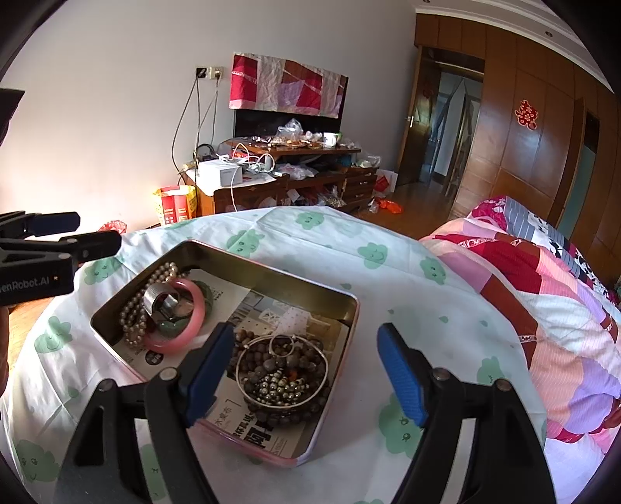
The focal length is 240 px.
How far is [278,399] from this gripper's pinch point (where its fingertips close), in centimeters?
6.1

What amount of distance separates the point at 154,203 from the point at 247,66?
97.0cm

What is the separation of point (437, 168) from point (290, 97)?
4053 mm

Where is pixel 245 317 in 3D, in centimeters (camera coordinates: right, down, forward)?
(-5.6, 5.2, 22.5)

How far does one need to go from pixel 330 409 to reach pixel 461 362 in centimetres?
14.8

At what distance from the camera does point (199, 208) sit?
1.206 metres

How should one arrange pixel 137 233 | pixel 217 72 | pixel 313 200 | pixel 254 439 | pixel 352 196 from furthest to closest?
pixel 352 196, pixel 313 200, pixel 217 72, pixel 137 233, pixel 254 439

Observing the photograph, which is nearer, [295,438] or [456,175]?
[295,438]

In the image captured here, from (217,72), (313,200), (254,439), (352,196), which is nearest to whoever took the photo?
(254,439)

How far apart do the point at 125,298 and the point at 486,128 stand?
311.1 cm

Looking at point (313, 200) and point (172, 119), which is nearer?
point (172, 119)

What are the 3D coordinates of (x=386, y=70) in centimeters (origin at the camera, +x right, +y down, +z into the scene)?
(86.1, -200.1, 172.6)

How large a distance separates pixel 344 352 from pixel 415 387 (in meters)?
0.092

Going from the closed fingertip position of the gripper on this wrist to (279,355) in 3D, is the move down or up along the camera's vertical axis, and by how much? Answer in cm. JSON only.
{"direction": "down", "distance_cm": 3.2}

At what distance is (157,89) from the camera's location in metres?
0.836

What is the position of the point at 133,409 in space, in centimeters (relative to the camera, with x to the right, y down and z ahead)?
(-5.9, 5.1, 5.5)

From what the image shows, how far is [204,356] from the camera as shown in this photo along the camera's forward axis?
3.02 inches

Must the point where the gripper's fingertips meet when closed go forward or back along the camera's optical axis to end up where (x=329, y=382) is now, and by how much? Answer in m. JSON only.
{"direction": "forward", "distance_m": 0.041}

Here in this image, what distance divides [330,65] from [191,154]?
4.138 feet

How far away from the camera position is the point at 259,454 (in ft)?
0.327

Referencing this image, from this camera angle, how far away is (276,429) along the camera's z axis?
0.457 ft

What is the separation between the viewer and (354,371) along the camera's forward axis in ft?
0.623

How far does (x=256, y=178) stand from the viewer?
1124 millimetres

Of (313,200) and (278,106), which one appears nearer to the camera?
(278,106)

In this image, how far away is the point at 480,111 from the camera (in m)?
1.693

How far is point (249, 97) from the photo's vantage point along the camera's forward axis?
1060 millimetres

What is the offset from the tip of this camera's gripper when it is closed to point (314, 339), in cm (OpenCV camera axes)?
(0.9, 3.3, 8.4)
